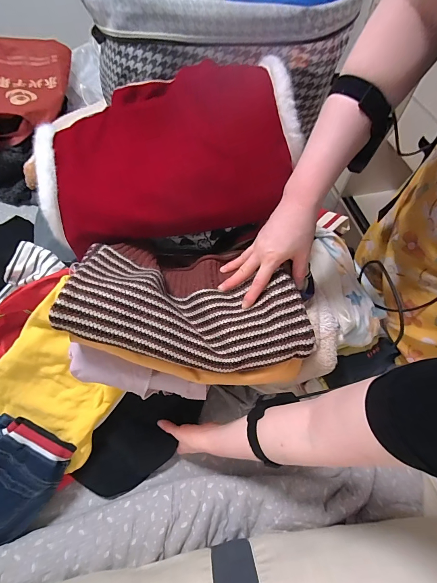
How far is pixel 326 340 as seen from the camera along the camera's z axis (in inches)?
18.94

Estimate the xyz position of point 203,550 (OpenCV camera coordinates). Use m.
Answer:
(-0.027, 0.467, 0.487)

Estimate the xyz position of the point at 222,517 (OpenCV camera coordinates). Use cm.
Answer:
(0.6, 43.1, 52.2)

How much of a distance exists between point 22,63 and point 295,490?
1575mm

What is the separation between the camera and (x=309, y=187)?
0.39 metres

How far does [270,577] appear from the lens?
1.359 ft

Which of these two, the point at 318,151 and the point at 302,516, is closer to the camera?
the point at 318,151

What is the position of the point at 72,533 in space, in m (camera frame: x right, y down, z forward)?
(-0.281, 0.468, 0.505)

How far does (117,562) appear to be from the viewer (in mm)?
493

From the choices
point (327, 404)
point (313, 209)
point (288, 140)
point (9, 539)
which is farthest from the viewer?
point (9, 539)

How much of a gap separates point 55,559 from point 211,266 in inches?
24.04

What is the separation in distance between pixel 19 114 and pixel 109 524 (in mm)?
1184

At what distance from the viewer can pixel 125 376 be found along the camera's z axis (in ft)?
1.42

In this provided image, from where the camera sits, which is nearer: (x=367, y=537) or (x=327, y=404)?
(x=327, y=404)

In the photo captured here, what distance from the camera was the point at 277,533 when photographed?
0.51 m

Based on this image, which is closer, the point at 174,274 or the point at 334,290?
the point at 174,274

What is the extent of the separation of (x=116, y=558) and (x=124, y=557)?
0.049 feet

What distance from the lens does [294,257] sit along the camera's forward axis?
0.42 metres

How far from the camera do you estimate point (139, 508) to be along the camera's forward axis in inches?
20.89

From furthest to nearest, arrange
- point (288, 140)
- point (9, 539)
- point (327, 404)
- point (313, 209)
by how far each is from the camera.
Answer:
point (9, 539), point (288, 140), point (313, 209), point (327, 404)

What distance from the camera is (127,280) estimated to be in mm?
407

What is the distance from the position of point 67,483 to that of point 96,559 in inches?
6.01

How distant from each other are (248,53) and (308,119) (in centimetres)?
19.5
